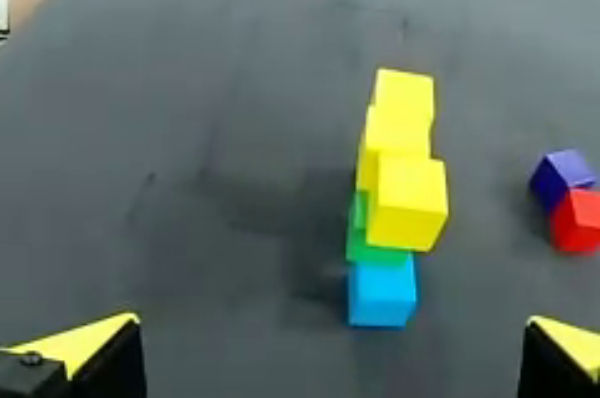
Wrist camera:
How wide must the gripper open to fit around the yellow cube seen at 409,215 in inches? 1.3 inches.
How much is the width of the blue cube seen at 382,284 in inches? 1.3 inches.
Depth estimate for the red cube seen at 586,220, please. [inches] 11.8 inches.
